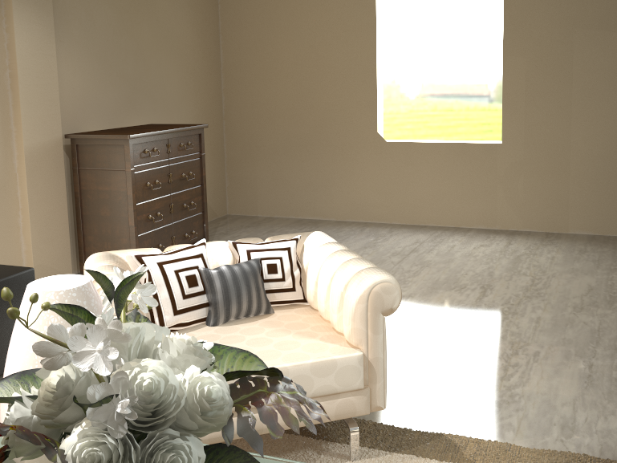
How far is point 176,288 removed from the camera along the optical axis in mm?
2130

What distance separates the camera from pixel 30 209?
369 centimetres

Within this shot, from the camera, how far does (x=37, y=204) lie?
3737mm

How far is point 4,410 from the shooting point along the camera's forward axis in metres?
1.43

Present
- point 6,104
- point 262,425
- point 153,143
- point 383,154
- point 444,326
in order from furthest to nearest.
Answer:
point 383,154
point 153,143
point 6,104
point 444,326
point 262,425

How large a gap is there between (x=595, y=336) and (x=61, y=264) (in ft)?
8.98

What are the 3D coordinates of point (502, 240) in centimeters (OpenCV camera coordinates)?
(128, 6, 466)

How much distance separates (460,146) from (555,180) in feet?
2.22

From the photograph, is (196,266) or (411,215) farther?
(411,215)

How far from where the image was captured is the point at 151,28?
4633mm

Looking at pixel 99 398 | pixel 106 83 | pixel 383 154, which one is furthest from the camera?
pixel 383 154

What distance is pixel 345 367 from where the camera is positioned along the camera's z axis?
6.46ft

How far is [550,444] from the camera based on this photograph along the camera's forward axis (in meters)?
2.15

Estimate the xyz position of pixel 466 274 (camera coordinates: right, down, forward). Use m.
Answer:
(0.87, 0.24, 3.91)

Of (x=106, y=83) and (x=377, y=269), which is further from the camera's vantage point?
(x=106, y=83)

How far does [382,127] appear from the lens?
207 inches

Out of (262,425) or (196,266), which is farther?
(196,266)

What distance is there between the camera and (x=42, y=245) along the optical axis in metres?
3.80

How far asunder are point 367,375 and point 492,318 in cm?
136

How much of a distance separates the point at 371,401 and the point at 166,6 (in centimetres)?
359

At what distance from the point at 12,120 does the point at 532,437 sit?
2.86 m

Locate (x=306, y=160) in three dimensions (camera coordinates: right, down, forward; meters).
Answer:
(-0.01, -0.55, 5.42)

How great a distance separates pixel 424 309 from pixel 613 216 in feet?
6.65
